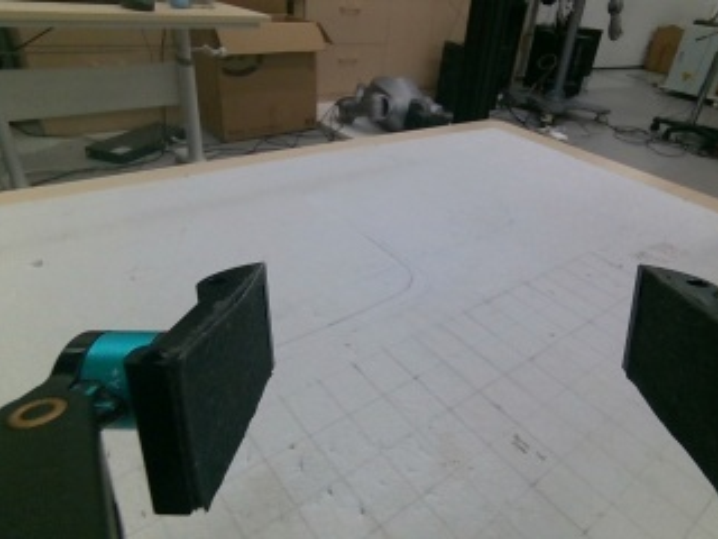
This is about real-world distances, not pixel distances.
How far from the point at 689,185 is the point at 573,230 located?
8.140ft

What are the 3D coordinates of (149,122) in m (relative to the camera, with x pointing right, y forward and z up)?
(-0.934, 2.254, 0.660)

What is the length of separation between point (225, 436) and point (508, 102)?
3.707 meters

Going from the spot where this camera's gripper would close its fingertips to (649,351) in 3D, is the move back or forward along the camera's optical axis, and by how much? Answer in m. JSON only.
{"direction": "back", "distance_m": 0.024}

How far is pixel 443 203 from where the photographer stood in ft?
1.334

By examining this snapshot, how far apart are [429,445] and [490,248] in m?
0.183

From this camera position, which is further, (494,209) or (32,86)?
(32,86)

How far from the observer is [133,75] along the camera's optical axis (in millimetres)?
1738

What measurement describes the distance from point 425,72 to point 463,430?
329.1cm

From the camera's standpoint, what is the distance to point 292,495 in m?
0.180

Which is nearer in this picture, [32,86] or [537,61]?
[32,86]

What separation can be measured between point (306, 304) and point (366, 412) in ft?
0.274

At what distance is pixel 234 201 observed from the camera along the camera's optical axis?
384mm

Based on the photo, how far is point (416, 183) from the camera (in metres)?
0.441

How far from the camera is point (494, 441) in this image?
203 mm

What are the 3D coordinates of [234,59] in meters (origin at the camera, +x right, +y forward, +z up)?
(-0.539, 2.166, 0.918)

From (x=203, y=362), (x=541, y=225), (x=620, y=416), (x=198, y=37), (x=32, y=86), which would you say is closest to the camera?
(x=203, y=362)

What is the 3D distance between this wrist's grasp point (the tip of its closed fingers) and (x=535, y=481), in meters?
0.120

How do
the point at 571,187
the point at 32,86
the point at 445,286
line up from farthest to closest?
1. the point at 32,86
2. the point at 571,187
3. the point at 445,286

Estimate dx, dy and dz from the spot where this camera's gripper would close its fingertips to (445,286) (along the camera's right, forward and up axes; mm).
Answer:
(34, 190, -4)

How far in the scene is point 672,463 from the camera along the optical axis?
196 millimetres

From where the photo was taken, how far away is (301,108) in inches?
97.48

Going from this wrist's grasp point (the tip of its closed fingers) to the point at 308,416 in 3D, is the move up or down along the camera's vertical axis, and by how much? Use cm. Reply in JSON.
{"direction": "down", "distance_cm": 5.7}

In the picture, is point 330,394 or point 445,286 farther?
point 445,286

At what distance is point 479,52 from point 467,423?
136.3 cm

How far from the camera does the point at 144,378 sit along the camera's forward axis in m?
0.065

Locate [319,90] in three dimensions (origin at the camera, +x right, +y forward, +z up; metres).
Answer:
(-0.216, 2.779, 1.014)
